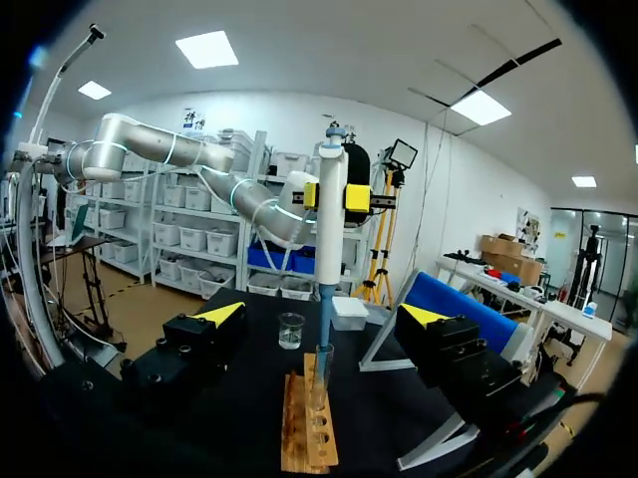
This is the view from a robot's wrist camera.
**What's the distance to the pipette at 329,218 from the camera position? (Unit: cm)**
17.7 centimetres

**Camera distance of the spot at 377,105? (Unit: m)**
2.323 metres

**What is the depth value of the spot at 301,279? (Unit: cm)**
231.5 centimetres

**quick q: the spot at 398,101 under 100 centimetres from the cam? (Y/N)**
N

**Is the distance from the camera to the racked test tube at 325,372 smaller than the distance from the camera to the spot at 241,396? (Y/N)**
Y

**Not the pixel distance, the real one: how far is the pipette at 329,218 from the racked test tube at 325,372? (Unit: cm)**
18.2 centimetres

